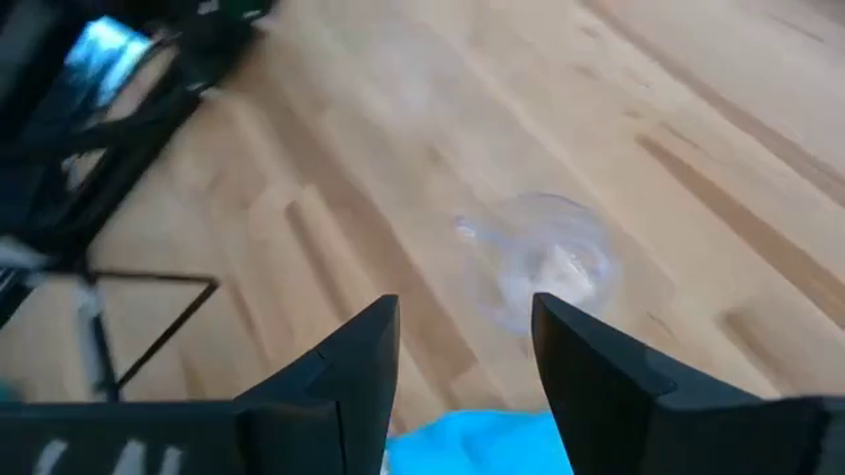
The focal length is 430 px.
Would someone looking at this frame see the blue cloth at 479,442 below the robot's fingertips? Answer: Yes.
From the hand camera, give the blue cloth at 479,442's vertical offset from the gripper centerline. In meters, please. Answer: 0.146 m down in the wrist view.
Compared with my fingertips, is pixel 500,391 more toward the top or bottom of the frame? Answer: Pixel 500,391 is nearer the bottom of the frame than the fingertips.
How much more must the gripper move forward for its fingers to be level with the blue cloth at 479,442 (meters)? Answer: Approximately 0.098 m.
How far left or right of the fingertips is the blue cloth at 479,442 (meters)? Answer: It comes to 0.018 m to the right.
